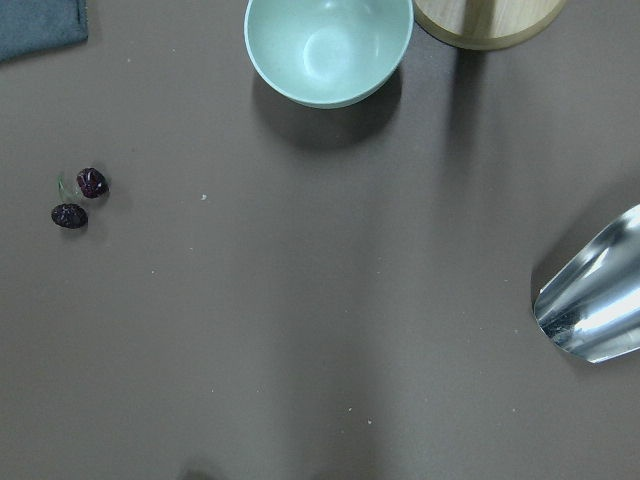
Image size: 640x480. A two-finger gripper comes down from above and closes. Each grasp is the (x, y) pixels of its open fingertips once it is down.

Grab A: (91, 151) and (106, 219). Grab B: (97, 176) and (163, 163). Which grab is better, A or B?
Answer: A

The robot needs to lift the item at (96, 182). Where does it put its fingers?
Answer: [[78, 190], [118, 181]]

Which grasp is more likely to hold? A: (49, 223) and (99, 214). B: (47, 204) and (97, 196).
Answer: A

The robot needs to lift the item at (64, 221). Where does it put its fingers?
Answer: [[68, 182], [77, 253]]

